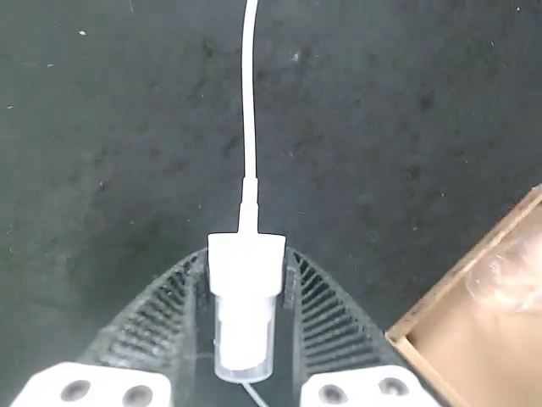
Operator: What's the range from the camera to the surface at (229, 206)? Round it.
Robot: 29 cm.
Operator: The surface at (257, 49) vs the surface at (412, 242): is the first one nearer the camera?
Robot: Nope.
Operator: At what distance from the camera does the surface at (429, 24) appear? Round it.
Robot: 29 cm.
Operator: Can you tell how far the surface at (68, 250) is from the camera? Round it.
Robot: 30 cm.
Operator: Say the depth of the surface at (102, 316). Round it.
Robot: 29 cm.
